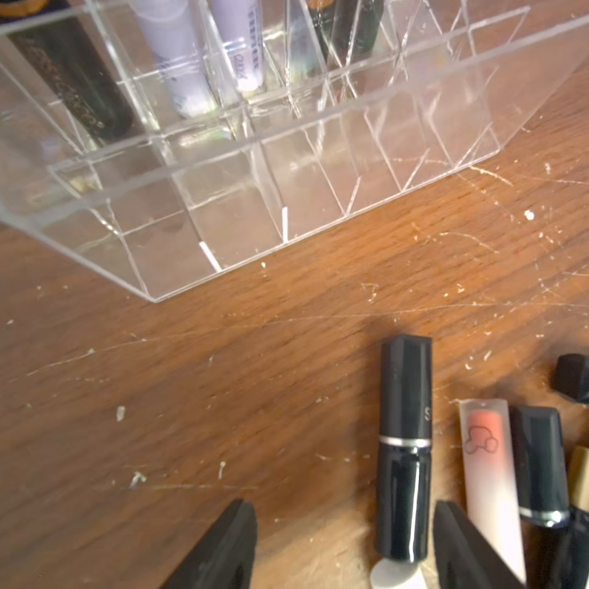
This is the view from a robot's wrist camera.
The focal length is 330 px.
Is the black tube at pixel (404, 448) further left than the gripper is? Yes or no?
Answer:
no
